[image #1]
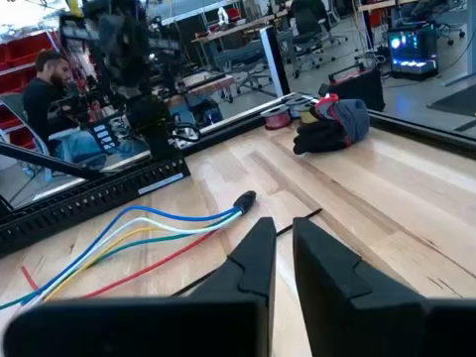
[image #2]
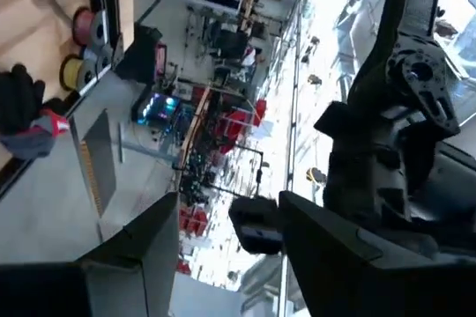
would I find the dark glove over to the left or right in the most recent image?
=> left
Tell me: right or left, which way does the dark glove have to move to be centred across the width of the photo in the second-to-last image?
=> left
